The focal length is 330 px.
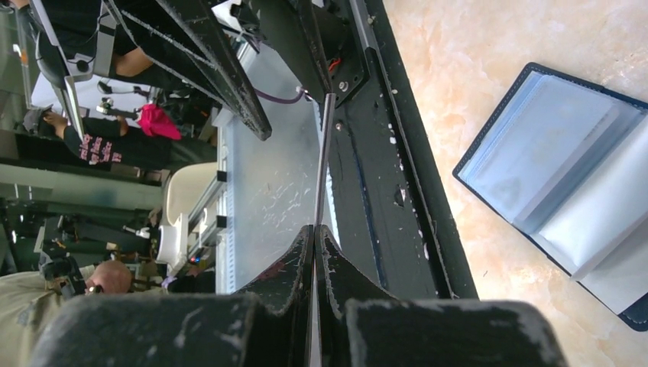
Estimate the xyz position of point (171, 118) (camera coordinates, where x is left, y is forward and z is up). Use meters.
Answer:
(1.296, 2.791, 0.574)

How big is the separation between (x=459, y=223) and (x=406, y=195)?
0.215ft

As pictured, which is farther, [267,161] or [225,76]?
[267,161]

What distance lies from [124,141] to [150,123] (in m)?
0.278

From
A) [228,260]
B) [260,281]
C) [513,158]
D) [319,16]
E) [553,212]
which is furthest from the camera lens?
[228,260]

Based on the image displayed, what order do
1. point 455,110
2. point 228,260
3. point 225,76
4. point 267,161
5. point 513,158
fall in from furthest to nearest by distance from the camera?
point 228,260
point 267,161
point 455,110
point 513,158
point 225,76

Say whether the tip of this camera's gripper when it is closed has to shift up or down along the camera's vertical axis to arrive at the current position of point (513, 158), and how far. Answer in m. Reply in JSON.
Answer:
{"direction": "up", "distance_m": 0.040}

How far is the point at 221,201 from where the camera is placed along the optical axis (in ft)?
2.644

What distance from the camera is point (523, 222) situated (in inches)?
8.77

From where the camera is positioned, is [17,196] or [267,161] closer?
[267,161]

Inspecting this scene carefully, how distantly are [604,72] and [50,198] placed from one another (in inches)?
166.99

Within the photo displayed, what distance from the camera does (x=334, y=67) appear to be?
463 millimetres

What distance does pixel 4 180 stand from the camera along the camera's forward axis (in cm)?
307.3

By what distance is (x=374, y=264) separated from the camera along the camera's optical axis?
1.137ft

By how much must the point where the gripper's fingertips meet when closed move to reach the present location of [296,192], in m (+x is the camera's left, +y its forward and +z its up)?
(0.039, 0.362, 0.010)

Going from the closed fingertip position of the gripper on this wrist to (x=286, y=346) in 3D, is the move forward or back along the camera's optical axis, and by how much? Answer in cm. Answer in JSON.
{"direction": "back", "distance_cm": 9.8}

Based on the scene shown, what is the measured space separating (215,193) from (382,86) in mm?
572

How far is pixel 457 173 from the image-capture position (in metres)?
0.284

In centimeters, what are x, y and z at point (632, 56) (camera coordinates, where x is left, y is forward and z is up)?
(-18.7, 19.9, 7.8)

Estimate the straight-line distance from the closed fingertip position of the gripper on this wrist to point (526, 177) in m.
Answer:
0.164

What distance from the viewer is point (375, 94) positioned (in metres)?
0.397

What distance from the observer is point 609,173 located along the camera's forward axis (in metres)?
0.189

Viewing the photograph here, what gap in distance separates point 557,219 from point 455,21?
0.687 feet

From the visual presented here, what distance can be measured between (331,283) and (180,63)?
0.436ft

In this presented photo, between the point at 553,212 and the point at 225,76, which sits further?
the point at 553,212

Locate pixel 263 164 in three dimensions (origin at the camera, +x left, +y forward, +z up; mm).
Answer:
(118, 640, 42)

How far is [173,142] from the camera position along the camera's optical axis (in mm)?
2892
